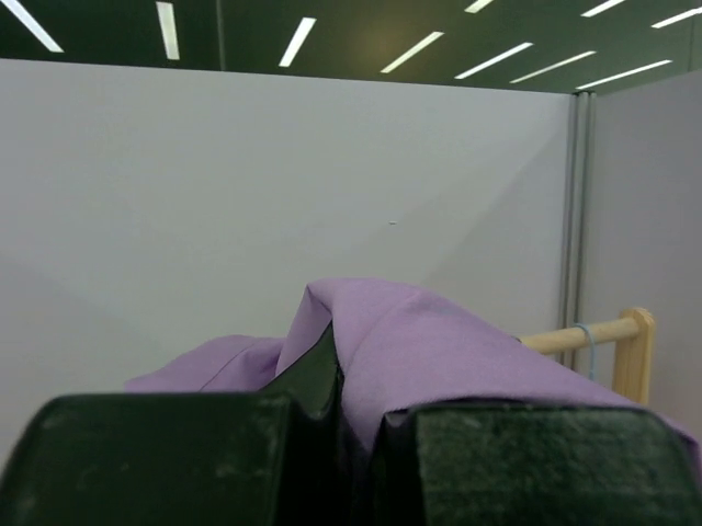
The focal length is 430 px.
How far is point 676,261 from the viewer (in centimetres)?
66.8

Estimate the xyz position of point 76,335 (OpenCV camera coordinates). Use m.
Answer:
(-0.400, 0.103, 0.605)

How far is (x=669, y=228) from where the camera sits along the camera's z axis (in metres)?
0.676

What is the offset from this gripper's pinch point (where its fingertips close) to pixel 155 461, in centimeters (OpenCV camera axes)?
(-1.6, -0.4, -11.8)

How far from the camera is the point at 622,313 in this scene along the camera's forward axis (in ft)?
2.058

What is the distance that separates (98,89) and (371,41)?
2.178m

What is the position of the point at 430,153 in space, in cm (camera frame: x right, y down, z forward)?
(12.8, -19.0, 74.0)

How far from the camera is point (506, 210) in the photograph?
80.1cm

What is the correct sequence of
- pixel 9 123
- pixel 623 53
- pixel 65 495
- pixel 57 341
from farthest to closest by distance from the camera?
pixel 623 53 → pixel 57 341 → pixel 9 123 → pixel 65 495

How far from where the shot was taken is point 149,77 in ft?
1.954

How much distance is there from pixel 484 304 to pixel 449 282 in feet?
0.295

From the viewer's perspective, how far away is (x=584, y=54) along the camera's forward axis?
93.03 inches

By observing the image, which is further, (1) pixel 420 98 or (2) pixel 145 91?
(1) pixel 420 98

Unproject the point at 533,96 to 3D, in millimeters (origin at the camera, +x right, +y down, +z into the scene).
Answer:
(328, -309, 788)

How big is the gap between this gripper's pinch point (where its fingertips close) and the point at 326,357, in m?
0.052

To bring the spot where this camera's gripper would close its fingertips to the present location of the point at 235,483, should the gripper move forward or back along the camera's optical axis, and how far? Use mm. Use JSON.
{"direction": "back", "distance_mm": 119}

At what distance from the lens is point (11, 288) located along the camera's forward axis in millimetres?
572

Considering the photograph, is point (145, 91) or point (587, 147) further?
point (587, 147)

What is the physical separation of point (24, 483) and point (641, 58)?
9.506 feet

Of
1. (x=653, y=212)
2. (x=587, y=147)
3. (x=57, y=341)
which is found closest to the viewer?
(x=57, y=341)

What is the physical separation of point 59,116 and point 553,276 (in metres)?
0.870

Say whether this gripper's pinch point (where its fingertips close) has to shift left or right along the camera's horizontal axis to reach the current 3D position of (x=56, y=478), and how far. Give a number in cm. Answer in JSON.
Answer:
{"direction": "left", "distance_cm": 2.3}

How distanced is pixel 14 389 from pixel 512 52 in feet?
8.913

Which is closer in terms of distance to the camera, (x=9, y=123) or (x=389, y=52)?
(x=9, y=123)

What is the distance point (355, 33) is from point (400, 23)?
0.274m

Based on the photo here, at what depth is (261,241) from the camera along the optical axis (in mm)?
672

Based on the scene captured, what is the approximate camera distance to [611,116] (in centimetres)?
76.9
